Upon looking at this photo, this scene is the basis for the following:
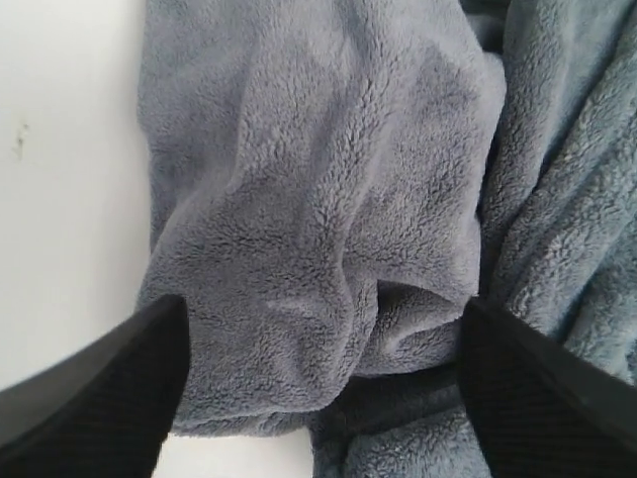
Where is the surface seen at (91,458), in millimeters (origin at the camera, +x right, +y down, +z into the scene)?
(-33, 32, 75)

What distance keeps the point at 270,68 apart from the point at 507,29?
11.0 cm

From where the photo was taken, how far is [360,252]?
0.189 metres

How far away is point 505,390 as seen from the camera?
3.80 inches

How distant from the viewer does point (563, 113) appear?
0.742 ft

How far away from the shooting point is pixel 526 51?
207 millimetres

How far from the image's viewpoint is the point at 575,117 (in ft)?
0.744

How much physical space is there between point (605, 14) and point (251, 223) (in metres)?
0.174

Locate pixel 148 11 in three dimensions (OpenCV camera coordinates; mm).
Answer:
(-90, -121, 261)

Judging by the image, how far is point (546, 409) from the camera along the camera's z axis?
8.1 centimetres

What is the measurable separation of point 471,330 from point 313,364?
0.347 ft

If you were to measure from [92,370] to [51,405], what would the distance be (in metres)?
0.012

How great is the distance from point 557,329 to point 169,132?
192 mm

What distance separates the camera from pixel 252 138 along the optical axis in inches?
7.53

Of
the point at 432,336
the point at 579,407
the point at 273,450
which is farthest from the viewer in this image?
the point at 273,450

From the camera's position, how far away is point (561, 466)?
0.248 ft

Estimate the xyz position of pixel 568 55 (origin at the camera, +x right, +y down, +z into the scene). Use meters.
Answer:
(0.105, -0.077, 0.208)

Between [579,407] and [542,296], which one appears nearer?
[579,407]

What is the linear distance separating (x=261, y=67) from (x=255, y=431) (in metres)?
0.177

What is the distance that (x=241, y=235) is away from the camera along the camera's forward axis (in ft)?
0.629

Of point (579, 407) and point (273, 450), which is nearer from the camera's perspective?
point (579, 407)

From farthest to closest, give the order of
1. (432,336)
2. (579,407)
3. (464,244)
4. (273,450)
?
(273,450) → (432,336) → (464,244) → (579,407)

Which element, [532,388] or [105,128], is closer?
[532,388]
